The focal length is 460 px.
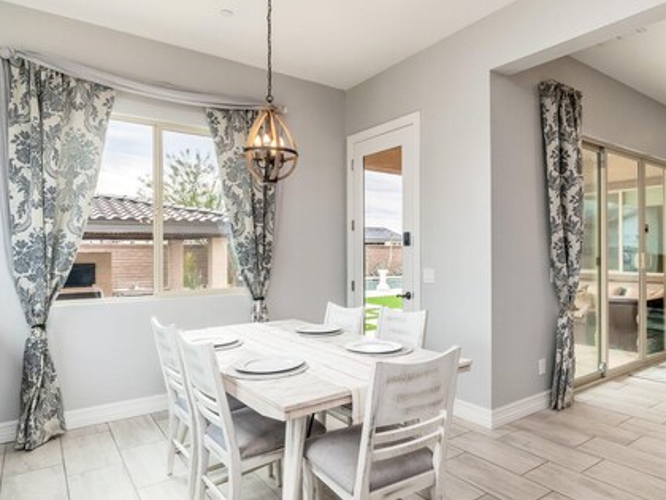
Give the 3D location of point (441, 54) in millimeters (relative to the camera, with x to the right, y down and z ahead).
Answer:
(874, -1550, 3596)

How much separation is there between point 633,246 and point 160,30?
4926mm

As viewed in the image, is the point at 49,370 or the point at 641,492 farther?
the point at 49,370

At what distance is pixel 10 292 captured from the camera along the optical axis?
10.5ft

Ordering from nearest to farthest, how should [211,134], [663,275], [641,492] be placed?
[641,492]
[211,134]
[663,275]

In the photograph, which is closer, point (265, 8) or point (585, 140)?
point (265, 8)

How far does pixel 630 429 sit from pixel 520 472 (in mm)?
1159

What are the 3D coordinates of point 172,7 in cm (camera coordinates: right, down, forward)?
(-108, -165, 321)

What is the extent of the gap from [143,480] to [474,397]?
7.33 ft

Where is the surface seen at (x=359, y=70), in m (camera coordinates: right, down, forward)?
(0.25, -1.64, 4.19)

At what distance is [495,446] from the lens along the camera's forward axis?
2.92 meters

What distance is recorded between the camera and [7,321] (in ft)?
10.5

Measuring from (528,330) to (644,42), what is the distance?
2.51m

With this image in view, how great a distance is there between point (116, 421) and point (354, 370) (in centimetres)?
236

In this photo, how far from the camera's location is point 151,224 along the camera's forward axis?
3762 mm

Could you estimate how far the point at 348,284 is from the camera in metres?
4.59

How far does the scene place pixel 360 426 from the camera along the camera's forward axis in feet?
6.98

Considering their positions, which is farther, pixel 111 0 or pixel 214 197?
pixel 214 197

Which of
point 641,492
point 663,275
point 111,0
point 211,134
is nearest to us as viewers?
point 641,492

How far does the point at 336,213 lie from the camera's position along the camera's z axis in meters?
4.58

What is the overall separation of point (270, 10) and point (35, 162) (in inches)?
72.7

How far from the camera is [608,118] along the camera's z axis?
4.19 metres

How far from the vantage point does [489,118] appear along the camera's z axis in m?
3.20
